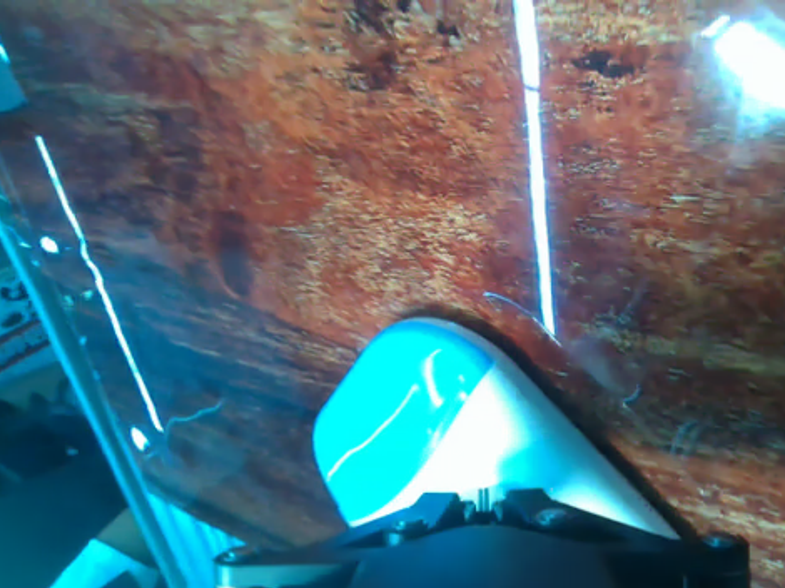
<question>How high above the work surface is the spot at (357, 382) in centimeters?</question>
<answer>approximately 2.1 centimetres</answer>
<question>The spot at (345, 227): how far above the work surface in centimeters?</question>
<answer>approximately 0.0 centimetres</answer>
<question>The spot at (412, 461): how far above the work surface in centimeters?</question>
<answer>approximately 3.0 centimetres</answer>
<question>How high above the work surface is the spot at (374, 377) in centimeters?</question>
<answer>approximately 2.2 centimetres</answer>
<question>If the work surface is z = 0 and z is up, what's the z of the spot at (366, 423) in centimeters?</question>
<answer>approximately 2.6 centimetres</answer>
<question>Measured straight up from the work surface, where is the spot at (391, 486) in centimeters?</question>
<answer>approximately 3.2 centimetres</answer>
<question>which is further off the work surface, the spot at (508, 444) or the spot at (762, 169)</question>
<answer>the spot at (508, 444)</answer>
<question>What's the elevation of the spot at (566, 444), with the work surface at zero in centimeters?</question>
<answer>approximately 1.5 centimetres</answer>
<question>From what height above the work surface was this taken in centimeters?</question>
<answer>approximately 19.3 centimetres</answer>
